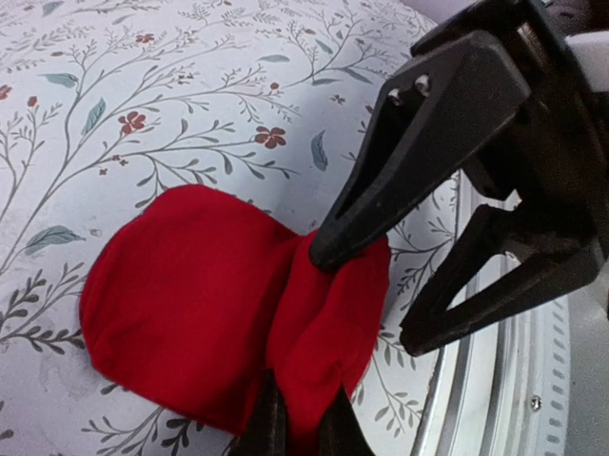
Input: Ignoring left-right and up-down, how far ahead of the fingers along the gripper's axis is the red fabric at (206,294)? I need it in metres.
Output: About 0.026 metres.
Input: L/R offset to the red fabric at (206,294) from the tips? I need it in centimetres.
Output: 3.5 centimetres to the left.
